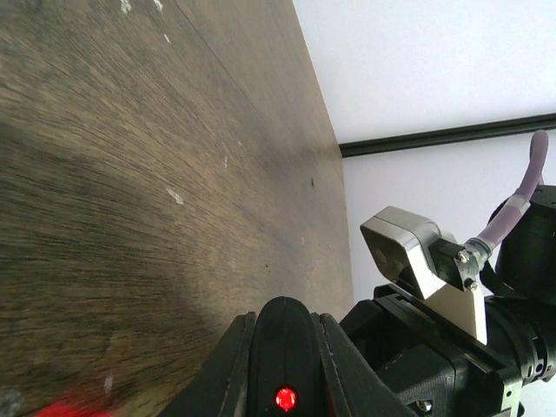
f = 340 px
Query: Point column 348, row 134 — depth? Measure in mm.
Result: 830 mm or so.
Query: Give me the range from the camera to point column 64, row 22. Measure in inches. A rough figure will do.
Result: That's 3 in.
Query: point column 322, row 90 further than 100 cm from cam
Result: No.
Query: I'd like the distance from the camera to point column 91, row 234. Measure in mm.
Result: 80 mm or so.
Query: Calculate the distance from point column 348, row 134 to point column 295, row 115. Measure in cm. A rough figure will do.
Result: I get 52 cm.
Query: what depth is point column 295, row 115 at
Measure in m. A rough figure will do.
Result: It's 0.34 m away.
